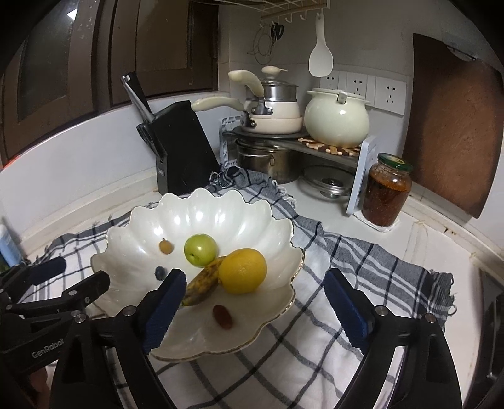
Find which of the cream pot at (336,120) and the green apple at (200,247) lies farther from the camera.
cream pot
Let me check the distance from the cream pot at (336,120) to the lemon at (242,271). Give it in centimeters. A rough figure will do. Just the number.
35
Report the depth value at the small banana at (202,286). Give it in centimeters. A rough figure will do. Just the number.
22
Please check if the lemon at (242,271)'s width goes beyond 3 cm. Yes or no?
Yes
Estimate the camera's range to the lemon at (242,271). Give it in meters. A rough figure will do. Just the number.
0.21
